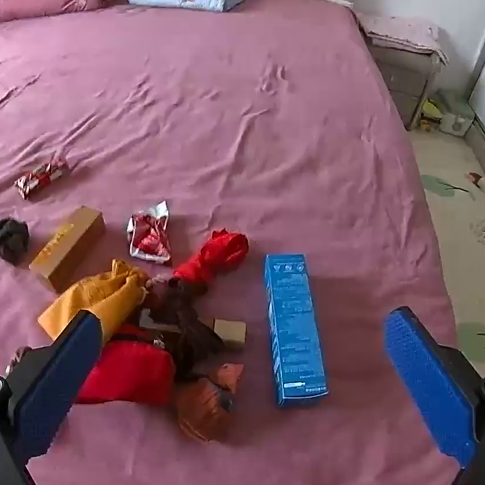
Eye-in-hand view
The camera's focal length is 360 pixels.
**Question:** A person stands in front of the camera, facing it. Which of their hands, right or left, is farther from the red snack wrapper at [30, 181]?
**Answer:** left

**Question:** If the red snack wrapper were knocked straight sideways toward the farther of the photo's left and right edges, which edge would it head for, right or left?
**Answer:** right

